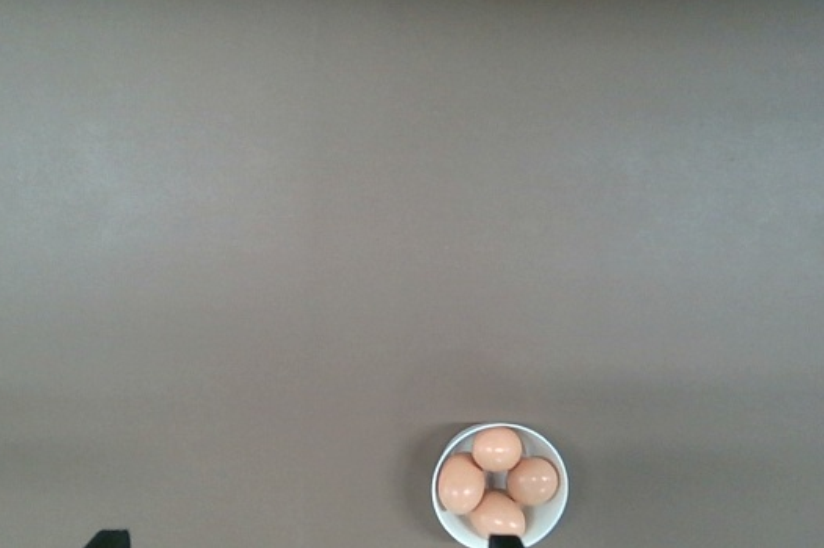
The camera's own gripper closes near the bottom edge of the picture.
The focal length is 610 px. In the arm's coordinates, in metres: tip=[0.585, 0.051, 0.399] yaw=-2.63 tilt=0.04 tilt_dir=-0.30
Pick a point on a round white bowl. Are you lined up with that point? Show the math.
Round white bowl: at (555, 481)
Spot straight below the gripper: (350, 352)
Error right in the image ≈ 0.179 m
Error up in the image ≈ -0.110 m
Image right, in the arm's axes = (cos(yaw), sin(yaw)) = (cos(-2.63), sin(-2.63)) = (-0.872, -0.490)
Image up, in the arm's axes = (-sin(yaw), cos(yaw)) = (0.490, -0.872)
Move = error right × image right + error up × image up = 0.179 × (-0.872, -0.490) + (-0.110) × (0.490, -0.872) = (-0.210, 0.008) m
Target = tip + move = (0.585, 0.051) + (-0.210, 0.008) = (0.375, 0.059) m
Length of the move = √((-0.210)² + 0.008²) = 0.210 m
Lined up (within 0.02 m)? 0.210 ≥ 0.02, so no
